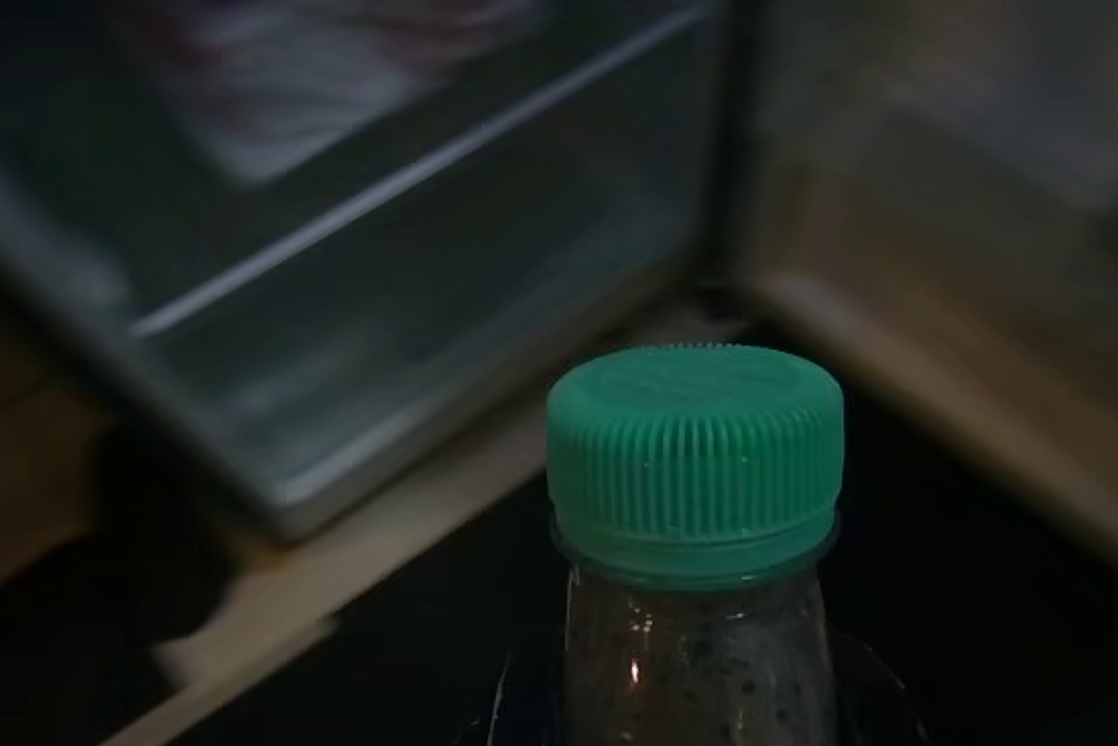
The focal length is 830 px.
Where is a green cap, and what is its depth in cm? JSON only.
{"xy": [696, 456], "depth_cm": 6.9}
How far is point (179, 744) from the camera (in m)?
0.664
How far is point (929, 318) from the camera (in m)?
0.648
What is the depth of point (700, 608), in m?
0.074
